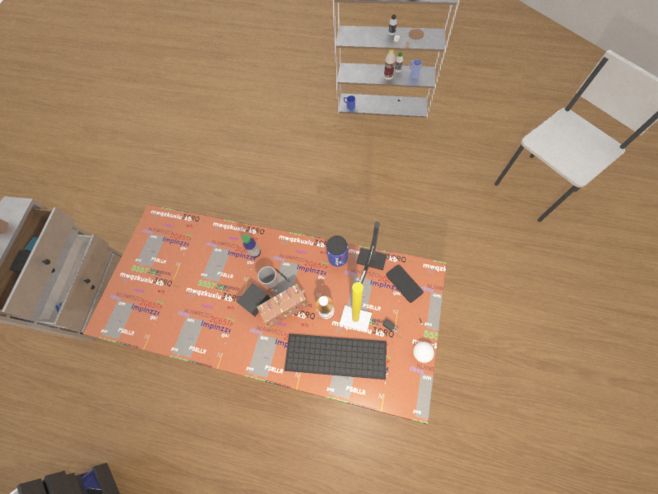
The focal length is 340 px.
Need depth of the bottle at (251,246) from the camera.
The range from the camera to the bottle at (251,246) is 4.3 feet.

How far is the surface at (492,337) from where the picture was taken?
The surface at (492,337) appears at a camera distance of 6.8 feet.

What's the distance from my viewpoint to the phone at (404,283)?
The distance from the camera to the phone at (404,283) is 4.3 feet.

Which is nearer to us in this shot, the surface at (310,348) or the surface at (488,397)?
Looking at the surface at (310,348) and the surface at (488,397), the camera sits closer to the surface at (310,348).

Find the distance between the box at (252,299) and the phone at (404,283).
Taking depth into account, the box at (252,299) and the phone at (404,283) are 1.9 feet apart.

Between the surface at (505,233) and the surface at (393,277), which is nearer the lens?
Looking at the surface at (393,277) and the surface at (505,233), what sits nearer the lens is the surface at (393,277).

Does the surface at (270,270) or the surface at (412,191) sit farther from the camera?
For the surface at (270,270) versus the surface at (412,191), the deeper object is the surface at (412,191).

Can you tell how far the box at (252,299) is from the camera?
The box at (252,299) appears at a camera distance of 4.2 feet.

